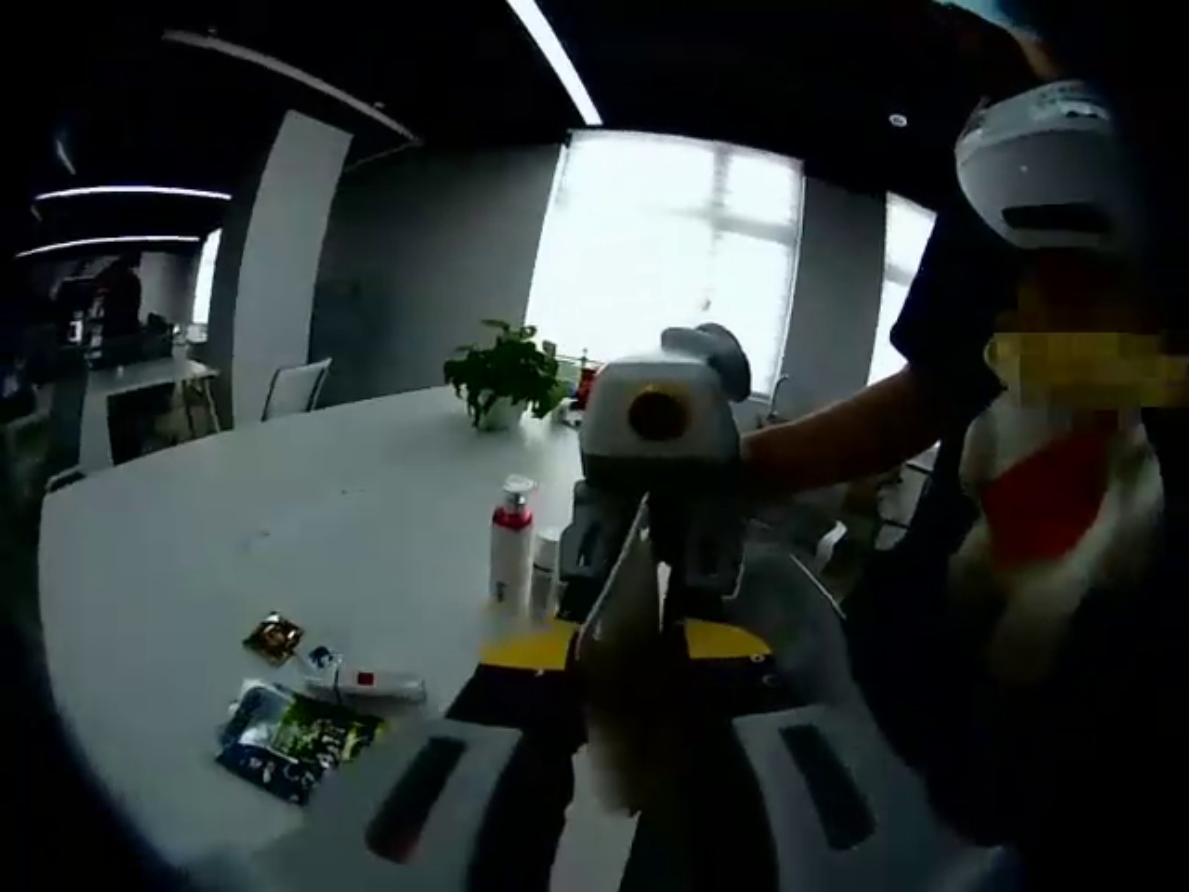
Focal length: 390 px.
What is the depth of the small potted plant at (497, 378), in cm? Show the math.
Real size ≈ 28.0 cm
Edges: (465, 398), (543, 351)
Size in pixels = √((543 - 465)² + (398 - 351)²) = 91 px
Distance = focal length × real size / size in pixels = 390 × 28.0 / 91 = 120.0 cm
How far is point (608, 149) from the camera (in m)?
2.327
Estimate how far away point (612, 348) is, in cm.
264.0
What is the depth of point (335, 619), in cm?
33.6
